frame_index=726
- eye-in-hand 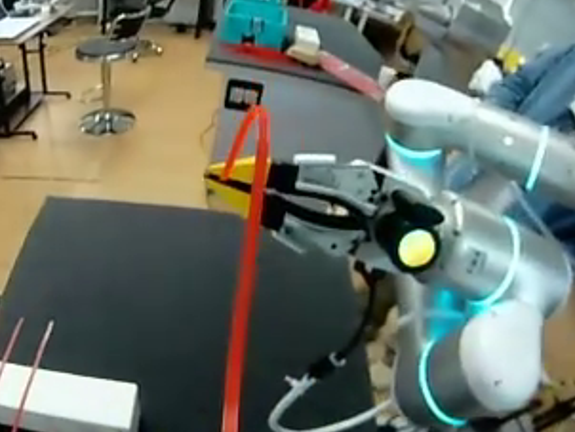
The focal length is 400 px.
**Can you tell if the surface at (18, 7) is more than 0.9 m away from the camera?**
yes

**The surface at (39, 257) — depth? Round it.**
It's roughly 0.68 m from the lens.

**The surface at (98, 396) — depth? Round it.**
It's 0.42 m away.

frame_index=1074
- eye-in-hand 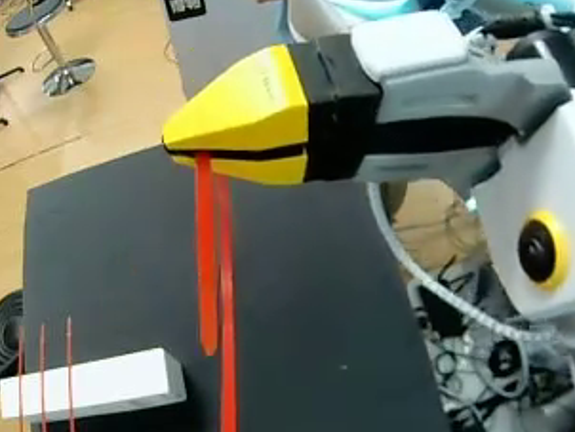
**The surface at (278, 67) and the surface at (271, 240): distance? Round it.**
Estimated: 0.60 m.

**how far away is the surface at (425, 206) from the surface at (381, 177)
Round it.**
~1.62 m

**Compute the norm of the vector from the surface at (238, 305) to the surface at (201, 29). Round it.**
I'd say 1.40 m.

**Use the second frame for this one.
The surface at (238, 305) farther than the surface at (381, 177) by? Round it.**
Approximately 0.48 m.

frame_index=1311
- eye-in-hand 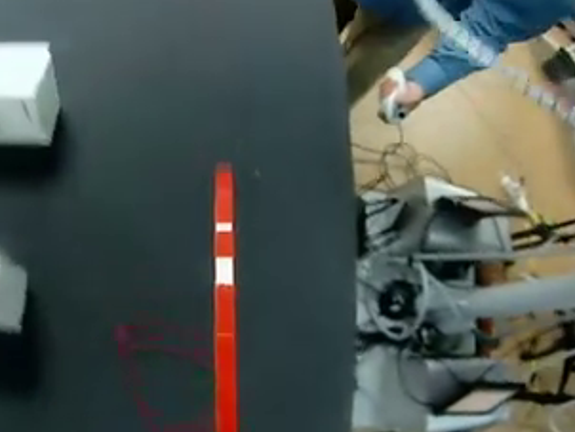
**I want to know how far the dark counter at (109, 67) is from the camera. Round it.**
Close to 0.48 m.

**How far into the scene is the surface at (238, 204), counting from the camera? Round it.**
It's about 0.48 m away.

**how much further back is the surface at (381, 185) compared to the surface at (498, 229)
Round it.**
The surface at (381, 185) is 0.27 m farther back.

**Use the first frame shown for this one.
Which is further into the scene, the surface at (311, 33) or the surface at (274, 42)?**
The surface at (311, 33), by depth.

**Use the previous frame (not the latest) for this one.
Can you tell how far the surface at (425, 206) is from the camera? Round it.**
Somewhere near 1.68 m.

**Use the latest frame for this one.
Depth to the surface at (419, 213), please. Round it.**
The camera is 1.22 m from the surface at (419, 213).

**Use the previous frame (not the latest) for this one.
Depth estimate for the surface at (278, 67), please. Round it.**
It's roughly 0.12 m from the lens.

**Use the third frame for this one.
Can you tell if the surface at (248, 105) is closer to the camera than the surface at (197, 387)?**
no

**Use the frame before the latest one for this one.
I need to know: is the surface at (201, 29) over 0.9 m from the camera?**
yes

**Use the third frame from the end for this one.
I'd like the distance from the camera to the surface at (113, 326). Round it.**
The surface at (113, 326) sits about 0.62 m away.

